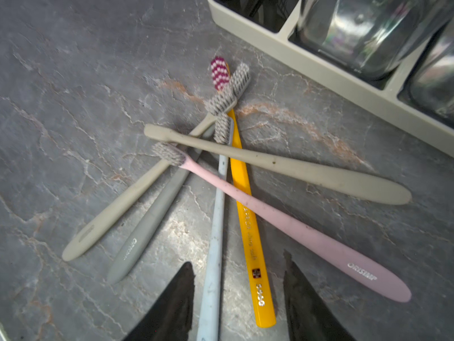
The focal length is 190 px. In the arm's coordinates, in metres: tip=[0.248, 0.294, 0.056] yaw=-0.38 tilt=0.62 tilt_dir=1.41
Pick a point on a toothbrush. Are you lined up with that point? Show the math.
Toothbrush: pixel (355, 264)
Going straight down, the gripper lands at: (245, 253)
Gap right in the image ≈ 0.069 m
Gap up in the image ≈ -0.004 m
Image right, in the arm's axes = (cos(yaw), sin(yaw)) = (cos(-0.38), sin(-0.38)) = (0.929, -0.371)
Image up, in the arm's axes = (-sin(yaw), cos(yaw)) = (0.371, 0.929)
Move = gap right × image right + gap up × image up = 0.069 × (0.929, -0.371) + (-0.004) × (0.371, 0.929) = (0.063, -0.029) m
New position = tip + move = (0.248, 0.294) + (0.063, -0.029) = (0.311, 0.265) m
Length of the move = √(0.063² + (-0.029)²) = 0.069 m
Lined up (within 0.02 m)? 0.069 ≥ 0.02, so no
